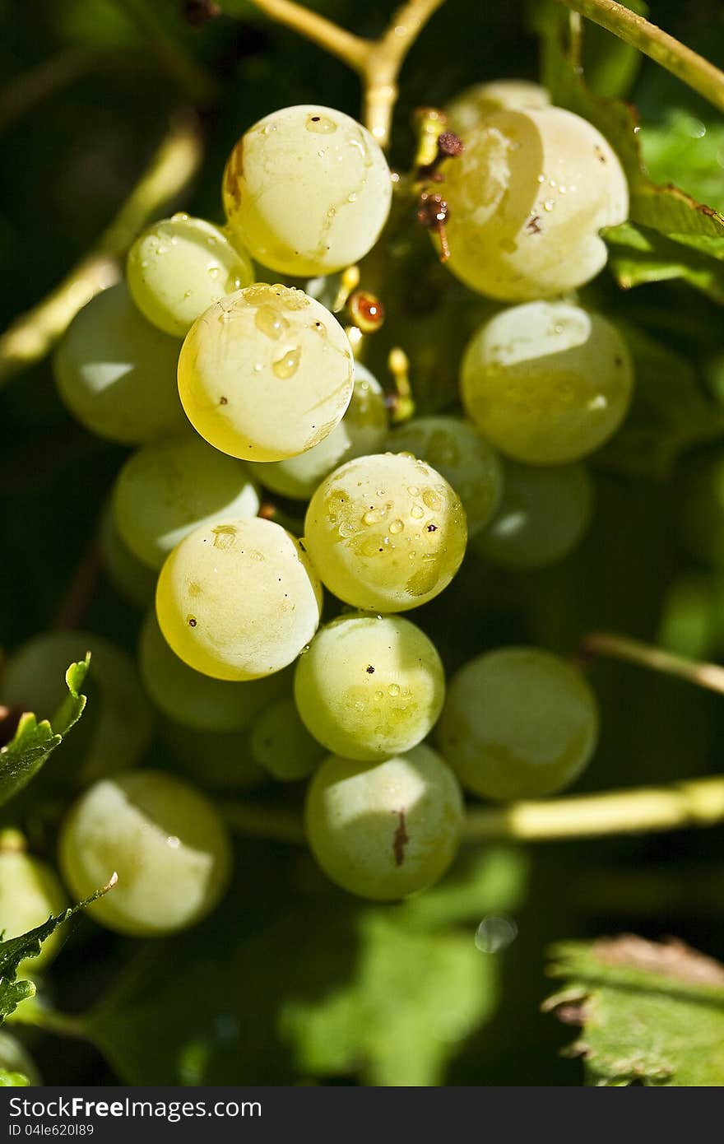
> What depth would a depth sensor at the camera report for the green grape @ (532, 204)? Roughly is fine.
0.15 metres
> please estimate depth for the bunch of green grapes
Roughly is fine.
0.14 metres
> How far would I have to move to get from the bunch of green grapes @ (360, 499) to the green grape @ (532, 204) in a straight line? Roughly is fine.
0.04 metres
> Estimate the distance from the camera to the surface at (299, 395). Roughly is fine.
0.14 metres
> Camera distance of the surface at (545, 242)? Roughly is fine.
0.15 metres
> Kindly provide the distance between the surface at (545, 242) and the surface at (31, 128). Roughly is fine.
0.10 metres
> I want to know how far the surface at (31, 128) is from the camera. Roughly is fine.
0.22 metres
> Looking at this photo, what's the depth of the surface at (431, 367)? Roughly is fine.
0.17 metres
